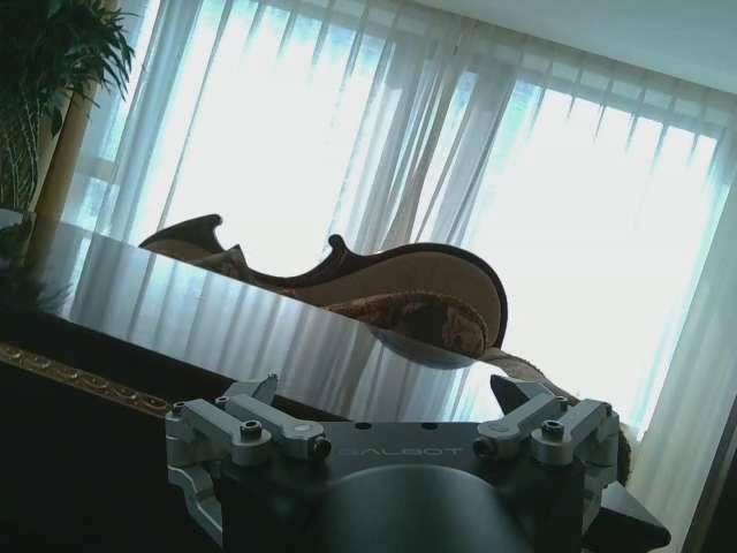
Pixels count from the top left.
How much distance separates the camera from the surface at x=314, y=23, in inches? 101.1
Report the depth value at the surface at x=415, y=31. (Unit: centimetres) 254.3
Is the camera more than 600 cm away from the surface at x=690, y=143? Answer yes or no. no
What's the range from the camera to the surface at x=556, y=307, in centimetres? 253.2
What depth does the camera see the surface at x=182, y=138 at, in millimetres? 2620
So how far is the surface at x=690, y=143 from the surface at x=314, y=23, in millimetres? 2228
